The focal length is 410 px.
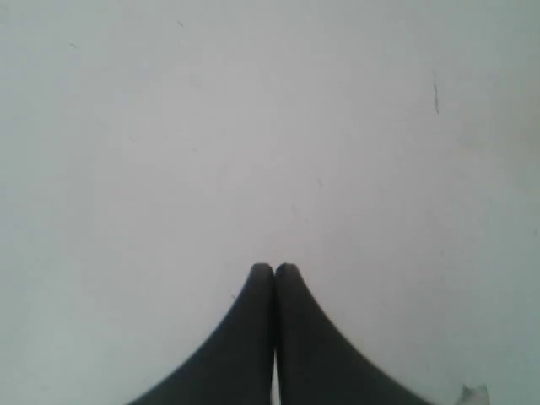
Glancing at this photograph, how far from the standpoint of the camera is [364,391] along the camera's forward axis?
2.44 inches

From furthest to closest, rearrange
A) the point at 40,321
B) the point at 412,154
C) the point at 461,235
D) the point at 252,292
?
1. the point at 412,154
2. the point at 461,235
3. the point at 40,321
4. the point at 252,292

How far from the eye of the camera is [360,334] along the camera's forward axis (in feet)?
0.772

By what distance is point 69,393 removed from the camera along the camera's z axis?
0.659ft

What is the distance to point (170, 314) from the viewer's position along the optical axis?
225 millimetres

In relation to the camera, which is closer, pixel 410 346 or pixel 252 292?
pixel 252 292

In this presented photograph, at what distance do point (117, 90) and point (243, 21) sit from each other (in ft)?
0.402

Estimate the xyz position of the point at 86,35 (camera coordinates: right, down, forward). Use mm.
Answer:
(-136, -110, 311)

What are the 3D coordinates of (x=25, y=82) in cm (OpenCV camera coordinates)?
(-16.4, -6.9, 28.3)

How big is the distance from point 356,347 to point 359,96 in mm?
187

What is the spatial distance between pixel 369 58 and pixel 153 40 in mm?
174

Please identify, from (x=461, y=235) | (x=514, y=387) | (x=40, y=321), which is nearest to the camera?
(x=40, y=321)

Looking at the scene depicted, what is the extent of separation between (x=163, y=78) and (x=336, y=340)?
0.264 m

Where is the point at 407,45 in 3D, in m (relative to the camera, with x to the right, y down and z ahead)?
(0.121, -0.122, 0.366)

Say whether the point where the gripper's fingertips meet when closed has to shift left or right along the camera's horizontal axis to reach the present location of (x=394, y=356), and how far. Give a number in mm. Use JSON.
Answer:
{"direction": "right", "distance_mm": 67}

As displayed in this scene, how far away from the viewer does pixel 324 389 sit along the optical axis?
62mm

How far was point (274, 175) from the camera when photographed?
0.915 ft

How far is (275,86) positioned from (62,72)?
15.1cm

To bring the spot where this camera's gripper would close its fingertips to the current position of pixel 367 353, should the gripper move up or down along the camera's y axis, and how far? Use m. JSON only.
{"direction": "down", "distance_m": 0.061}

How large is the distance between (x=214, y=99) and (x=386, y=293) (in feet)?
0.576

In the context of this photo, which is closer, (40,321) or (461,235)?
(40,321)

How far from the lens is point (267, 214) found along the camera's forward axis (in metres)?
0.263

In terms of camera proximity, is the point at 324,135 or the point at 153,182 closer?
the point at 153,182

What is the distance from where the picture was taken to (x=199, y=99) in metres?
0.300

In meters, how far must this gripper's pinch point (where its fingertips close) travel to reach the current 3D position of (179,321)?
0.123

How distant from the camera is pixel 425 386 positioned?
0.227 meters

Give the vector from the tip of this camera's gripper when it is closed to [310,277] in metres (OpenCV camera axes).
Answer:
(0.022, 0.023, 0.128)
